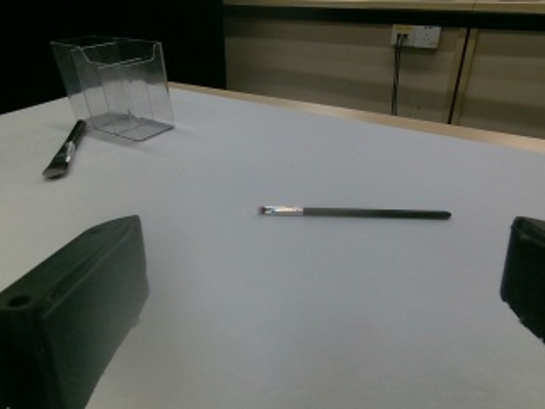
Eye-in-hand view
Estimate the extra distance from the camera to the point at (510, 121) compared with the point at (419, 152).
approx. 94.4 cm
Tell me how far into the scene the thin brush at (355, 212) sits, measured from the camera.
approx. 29.3 cm
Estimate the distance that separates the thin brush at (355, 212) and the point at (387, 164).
approx. 9.9 cm
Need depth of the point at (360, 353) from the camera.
approx. 18.8 cm
